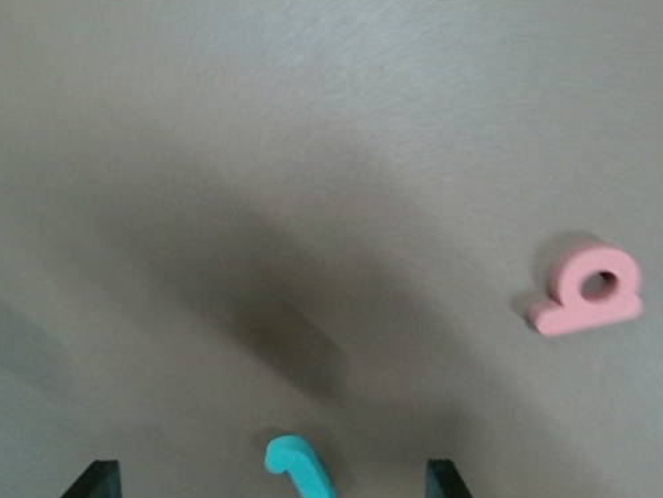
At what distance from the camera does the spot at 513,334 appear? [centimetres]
Roughly 17.1 cm from the viewpoint.
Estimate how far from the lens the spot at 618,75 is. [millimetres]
About 154 mm from the camera.
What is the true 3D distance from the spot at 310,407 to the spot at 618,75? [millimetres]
I'd say 139 mm.
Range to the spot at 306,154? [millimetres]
Estimated at 156 mm.
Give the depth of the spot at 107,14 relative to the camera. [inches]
Depth: 5.7 in.
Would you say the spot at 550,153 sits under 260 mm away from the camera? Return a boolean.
True
